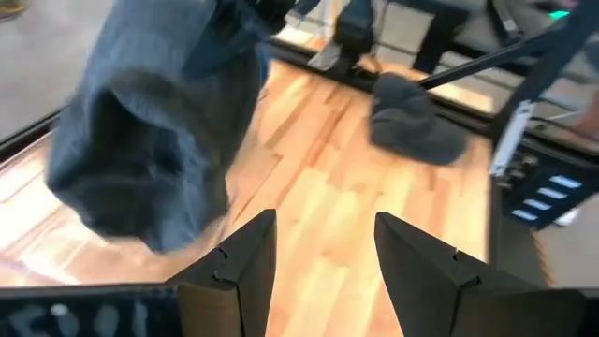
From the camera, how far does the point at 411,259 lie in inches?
3.14

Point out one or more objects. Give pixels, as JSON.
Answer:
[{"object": "held hat", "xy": [151, 132]}]

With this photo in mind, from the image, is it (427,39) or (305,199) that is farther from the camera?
(427,39)

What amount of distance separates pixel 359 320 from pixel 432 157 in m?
0.373

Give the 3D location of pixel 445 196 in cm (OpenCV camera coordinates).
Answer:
(27.2, 4.6, 57.5)

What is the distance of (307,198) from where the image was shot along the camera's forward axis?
1.697 feet

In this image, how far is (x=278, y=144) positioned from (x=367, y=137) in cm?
19.6

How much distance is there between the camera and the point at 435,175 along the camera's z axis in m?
0.609

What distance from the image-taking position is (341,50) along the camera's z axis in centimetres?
69.1

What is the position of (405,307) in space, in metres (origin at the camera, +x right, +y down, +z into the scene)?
(0.029, 0.038, 0.085)

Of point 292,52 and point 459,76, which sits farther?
point 292,52

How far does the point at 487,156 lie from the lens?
67.8 cm

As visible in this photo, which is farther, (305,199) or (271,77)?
(271,77)

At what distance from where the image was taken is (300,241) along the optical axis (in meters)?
0.461

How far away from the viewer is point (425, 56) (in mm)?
1038

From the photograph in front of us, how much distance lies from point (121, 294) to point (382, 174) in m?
0.578

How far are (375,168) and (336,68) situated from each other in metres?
0.286

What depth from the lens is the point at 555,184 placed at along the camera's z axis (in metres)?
0.700
